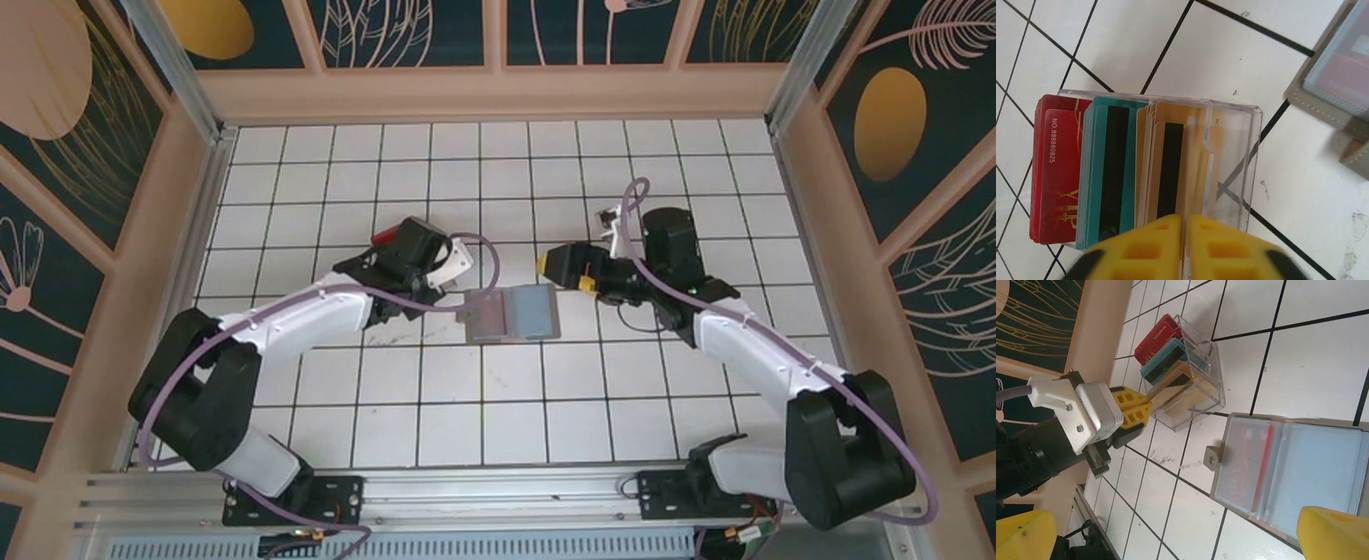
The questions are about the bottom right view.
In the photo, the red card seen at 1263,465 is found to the right of the gripper.
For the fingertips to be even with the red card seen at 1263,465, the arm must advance 13 cm.
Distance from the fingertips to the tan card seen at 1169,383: 24 cm.
